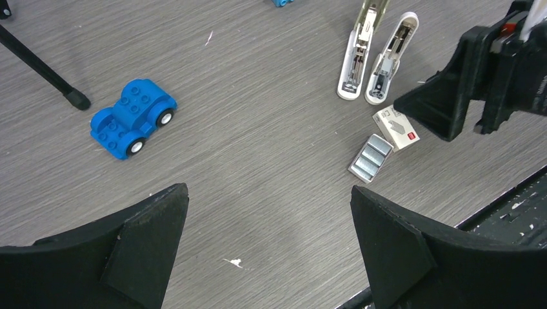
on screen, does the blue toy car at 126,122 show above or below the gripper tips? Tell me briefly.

The blue toy car at 126,122 appears above the gripper tips in the image.

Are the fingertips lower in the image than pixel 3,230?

No.

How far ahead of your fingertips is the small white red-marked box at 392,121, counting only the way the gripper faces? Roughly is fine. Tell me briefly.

17 centimeters from the fingertips.

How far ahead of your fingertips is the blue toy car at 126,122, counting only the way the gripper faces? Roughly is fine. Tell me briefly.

15 centimeters from the fingertips.

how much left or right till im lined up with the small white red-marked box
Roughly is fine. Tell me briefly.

Estimate: 15 centimeters right.

